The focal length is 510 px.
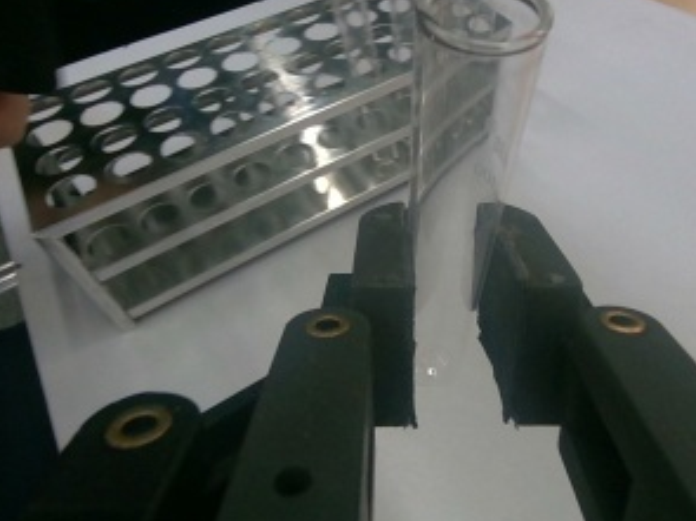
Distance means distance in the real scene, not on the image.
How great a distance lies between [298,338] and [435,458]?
0.150 metres

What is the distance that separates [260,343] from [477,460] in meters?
0.111

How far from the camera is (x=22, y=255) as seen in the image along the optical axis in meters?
0.308

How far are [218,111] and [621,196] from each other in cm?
21.3

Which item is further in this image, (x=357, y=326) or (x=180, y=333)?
(x=180, y=333)

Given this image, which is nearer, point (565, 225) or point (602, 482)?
point (602, 482)

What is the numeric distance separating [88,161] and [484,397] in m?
0.195

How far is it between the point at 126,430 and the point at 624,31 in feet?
1.425

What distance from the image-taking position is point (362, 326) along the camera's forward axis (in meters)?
0.072

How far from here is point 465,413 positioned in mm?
207

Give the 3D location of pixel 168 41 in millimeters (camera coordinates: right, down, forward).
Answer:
(-149, -185, 447)

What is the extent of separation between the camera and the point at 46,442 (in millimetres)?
273

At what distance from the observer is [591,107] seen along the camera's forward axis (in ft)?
1.041

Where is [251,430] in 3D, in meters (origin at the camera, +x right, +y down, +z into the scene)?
(-0.010, 0.018, 0.056)

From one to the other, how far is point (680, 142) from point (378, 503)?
0.870 feet

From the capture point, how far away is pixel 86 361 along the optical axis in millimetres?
256

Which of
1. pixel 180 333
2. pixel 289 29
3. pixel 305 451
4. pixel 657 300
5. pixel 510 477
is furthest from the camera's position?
pixel 289 29

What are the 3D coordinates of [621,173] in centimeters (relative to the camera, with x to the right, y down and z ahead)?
(15.7, -5.0, 27.7)

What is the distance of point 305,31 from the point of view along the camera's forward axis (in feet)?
0.908

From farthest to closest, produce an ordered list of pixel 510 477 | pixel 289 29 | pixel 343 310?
pixel 289 29 → pixel 510 477 → pixel 343 310

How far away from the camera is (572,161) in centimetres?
28.9

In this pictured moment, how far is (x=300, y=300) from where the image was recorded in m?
0.257

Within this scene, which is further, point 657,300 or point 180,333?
point 180,333
